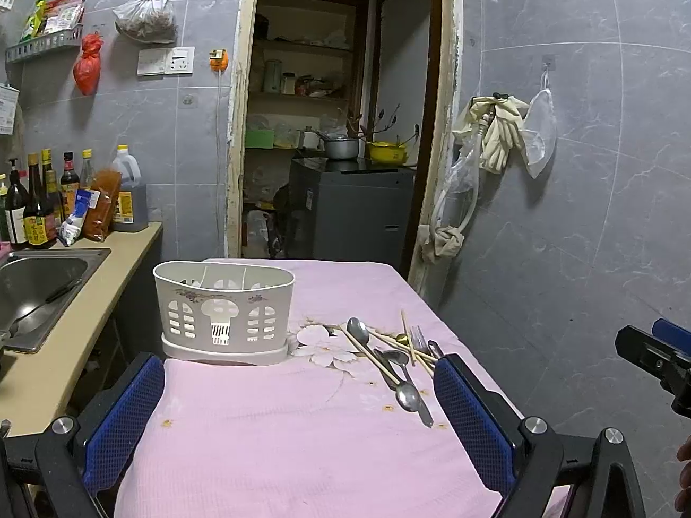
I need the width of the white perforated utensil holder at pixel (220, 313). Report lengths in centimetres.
17.5 centimetres

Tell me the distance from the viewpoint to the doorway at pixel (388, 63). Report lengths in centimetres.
167.3 centimetres

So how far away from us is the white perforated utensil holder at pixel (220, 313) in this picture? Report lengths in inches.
15.8 inches

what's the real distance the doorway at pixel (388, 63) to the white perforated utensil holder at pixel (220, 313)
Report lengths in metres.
1.907 metres

